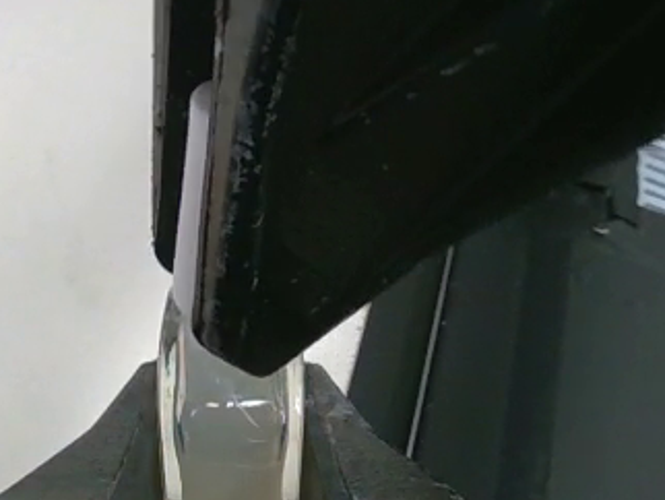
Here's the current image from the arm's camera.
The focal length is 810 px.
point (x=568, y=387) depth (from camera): 416 mm
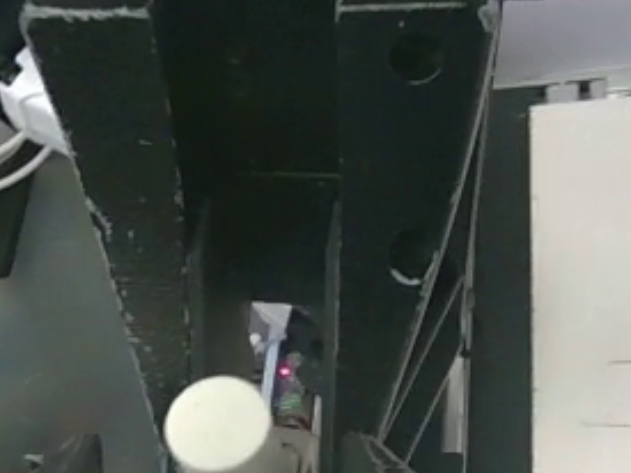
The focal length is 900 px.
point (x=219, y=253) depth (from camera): 170 mm
